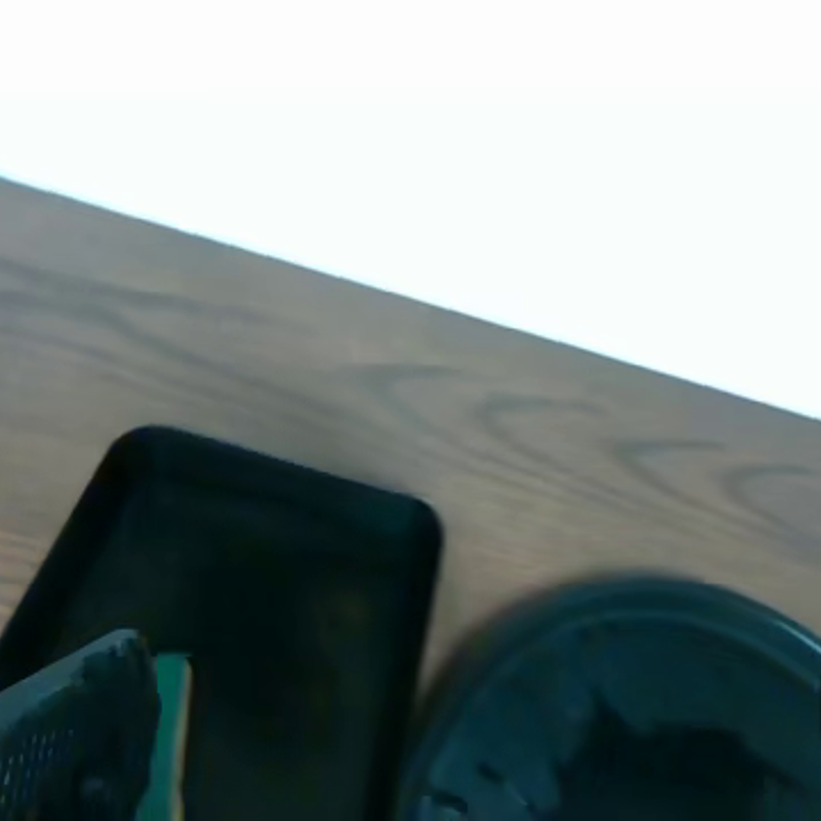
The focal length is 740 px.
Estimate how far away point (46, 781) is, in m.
0.072
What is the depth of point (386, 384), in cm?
53.9
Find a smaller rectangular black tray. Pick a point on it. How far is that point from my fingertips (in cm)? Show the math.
Where the fingertips would meet: pixel (484, 673), depth: about 9.5 cm
Smaller rectangular black tray: pixel (229, 550), depth: about 41.9 cm
Forward = object depth - fingertip depth = 41.9 - 9.5 = 32.4 cm
Right of the fingertips: about -14.8 cm
Down from the fingertips: about 4.5 cm
Distance = sqrt(forward^2 + right^2 + down^2) = sqrt(32.4^2 + (-14.8)^2 + 4.5^2) = 35.9 cm
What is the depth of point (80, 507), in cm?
37.3
